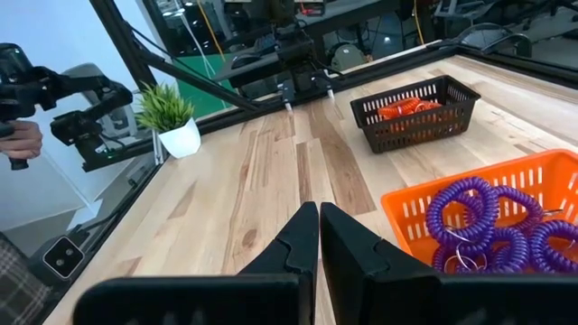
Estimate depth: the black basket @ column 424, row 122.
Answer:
Around 15.4 inches.
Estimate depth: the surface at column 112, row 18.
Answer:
Around 25.0 inches.
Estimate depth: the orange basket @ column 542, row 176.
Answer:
Around 9.6 inches.
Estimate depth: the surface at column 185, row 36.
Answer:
Around 141.4 inches.
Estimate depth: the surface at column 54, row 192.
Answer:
Around 112.6 inches.
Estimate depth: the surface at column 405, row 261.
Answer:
Around 2.4 inches.
